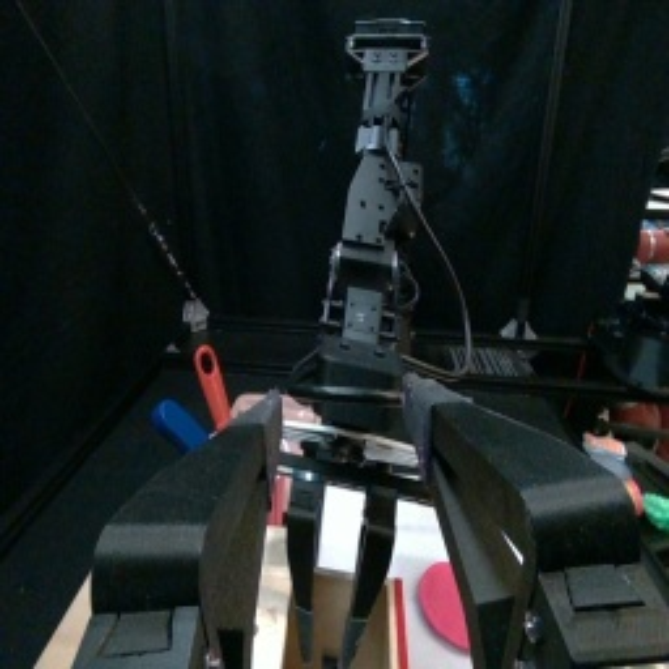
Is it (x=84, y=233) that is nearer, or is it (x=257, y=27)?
(x=84, y=233)

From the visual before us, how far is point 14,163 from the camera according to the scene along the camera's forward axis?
0.453 m

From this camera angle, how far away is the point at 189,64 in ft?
2.669

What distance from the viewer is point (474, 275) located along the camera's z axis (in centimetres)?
87.7

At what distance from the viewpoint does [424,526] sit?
46.6 cm

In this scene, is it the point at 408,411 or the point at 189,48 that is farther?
the point at 189,48

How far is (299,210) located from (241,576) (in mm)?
808

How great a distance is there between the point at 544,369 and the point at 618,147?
1.164ft

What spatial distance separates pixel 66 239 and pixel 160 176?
0.272 meters

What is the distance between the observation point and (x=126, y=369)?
2.183 ft

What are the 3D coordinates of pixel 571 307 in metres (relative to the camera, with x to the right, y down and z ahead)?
(0.513, -0.045, 0.879)

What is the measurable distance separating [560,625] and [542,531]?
11 millimetres

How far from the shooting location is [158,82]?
0.759 meters

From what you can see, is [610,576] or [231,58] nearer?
[610,576]

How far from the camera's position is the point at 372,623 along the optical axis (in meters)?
0.287

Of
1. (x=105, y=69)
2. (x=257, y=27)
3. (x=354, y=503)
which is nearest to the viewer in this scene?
(x=354, y=503)

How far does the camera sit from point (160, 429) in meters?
0.349

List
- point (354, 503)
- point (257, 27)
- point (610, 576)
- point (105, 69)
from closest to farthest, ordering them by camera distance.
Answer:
point (610, 576), point (354, 503), point (105, 69), point (257, 27)

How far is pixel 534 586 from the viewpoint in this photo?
0.239 feet

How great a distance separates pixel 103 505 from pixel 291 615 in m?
0.329

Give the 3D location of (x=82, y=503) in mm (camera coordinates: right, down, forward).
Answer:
(-301, 150, 482)

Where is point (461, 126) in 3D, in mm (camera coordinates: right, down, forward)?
(251, -310, 805)

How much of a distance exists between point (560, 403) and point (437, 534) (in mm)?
386
